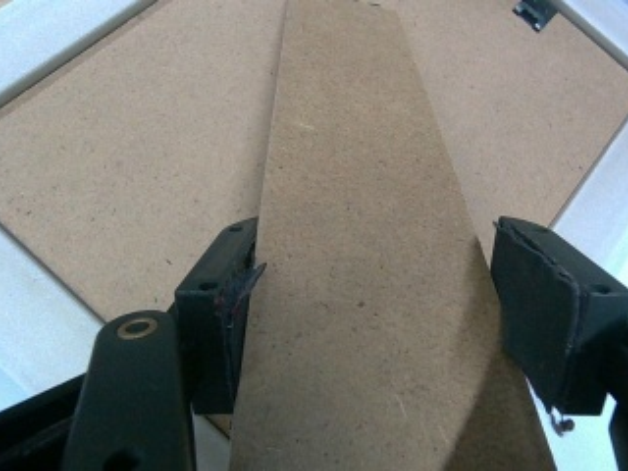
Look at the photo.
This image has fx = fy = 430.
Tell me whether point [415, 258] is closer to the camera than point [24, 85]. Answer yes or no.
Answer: yes
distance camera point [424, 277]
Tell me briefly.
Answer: 3.4 inches or so.
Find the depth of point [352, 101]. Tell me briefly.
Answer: I'd say 4.5 inches.
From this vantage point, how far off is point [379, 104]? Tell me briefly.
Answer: Approximately 4.5 inches.
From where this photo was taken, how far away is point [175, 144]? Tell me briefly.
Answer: About 5.1 inches.
